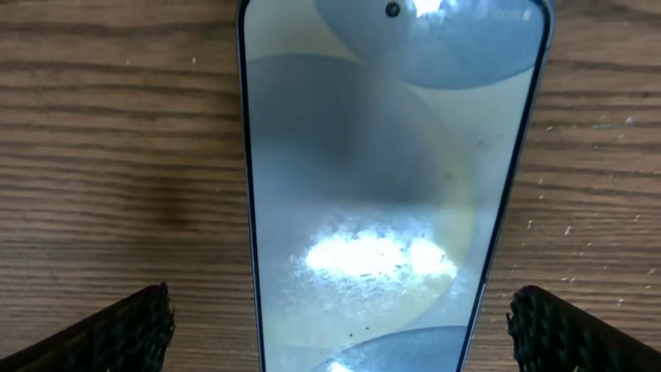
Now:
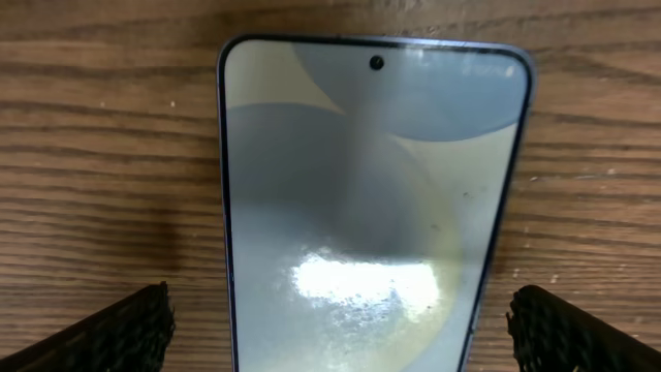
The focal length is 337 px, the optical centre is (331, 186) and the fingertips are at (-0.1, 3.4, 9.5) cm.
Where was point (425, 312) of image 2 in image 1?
[439, 261]
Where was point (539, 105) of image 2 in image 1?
[556, 53]
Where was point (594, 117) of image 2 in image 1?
[613, 63]
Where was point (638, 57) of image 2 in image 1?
out of view
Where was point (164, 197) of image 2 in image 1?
[189, 153]
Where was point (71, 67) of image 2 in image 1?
[97, 25]
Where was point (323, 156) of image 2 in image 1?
[340, 107]
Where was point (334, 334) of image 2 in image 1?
[351, 283]
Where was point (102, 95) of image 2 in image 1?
[127, 53]
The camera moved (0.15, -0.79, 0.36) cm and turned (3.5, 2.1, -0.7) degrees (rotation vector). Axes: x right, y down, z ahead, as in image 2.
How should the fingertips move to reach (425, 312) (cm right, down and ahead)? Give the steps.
Same point in image 1: (439, 261)
Lens distortion: small
Corrected for the turn = (439, 261) rotated by (-3.5, -2.1, 0.7) degrees = (426, 283)
Shift in y = 283 - 312 = -29 px
Pixels from centre = 283 - 186 = 97 px
Depth = (focal length × move down - pixels from centre × move ahead) / shift = (337 × (-0.79) - 97 × 0.36) / (-29) = (-266.23 - 34.92) / (-29) = -301.15 / (-29) = 10.4 cm
Right of the camera = (x - centre x) × depth / focal length = (425 - 331) × 10.4 / 337 = 2.9 cm
Down from the camera = (y - centre y) × depth / focal length = (312 - 186) × 10.4 / 337 = 3.9 cm
From the fingertips = (right, down, depth) - fingertips = (2.9, 3.9, 10.4) - (-0.1, 3.4, 9.5) = (3.0, 0.5, 0.9) cm
Would the fingertips close on that exact spot? maybe
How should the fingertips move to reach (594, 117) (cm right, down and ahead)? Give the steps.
Same point in image 1: (613, 63)
Lens distortion: small
Corrected for the turn = (613, 63) rotated by (-3.5, -2.1, 0.7) degrees = (589, 92)
Shift in y = 92 - 117 = -25 px
Pixels from centre = 92 - 186 = -94 px
Depth = (focal length × move down - pixels from centre × move ahead) / shift = (337 × (-0.79) - (-94) × 0.36) / (-25) = (-266.23 - (-33.84)) / (-25) = -232.39 / (-25) = 9.3 cm
Right of the camera = (x - centre x) × depth / focal length = (594 - 331) × 9.3 / 337 = 7.3 cm
Down from the camera = (y - centre y) × depth / focal length = (117 - 186) × 9.3 / 337 = -1.9 cm
From the fingertips = (right, down, depth) - fingertips = (7.3, -1.9, 9.3) - (-0.1, 3.4, 9.5) = (7.4, -5.3, -0.2) cm
Would the fingertips close on that exact spot? no
